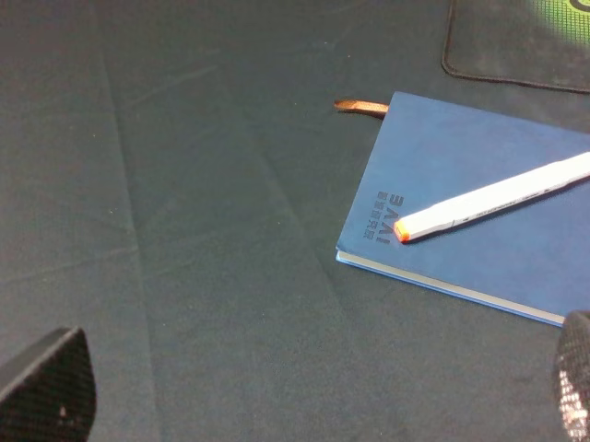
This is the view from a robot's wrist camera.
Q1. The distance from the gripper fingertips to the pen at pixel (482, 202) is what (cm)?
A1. Roughly 28.9 cm.

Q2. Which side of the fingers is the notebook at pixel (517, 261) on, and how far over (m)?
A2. 0.142 m right.

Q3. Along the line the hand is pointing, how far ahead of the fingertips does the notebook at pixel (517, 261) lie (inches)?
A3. Roughly 9.1 in.

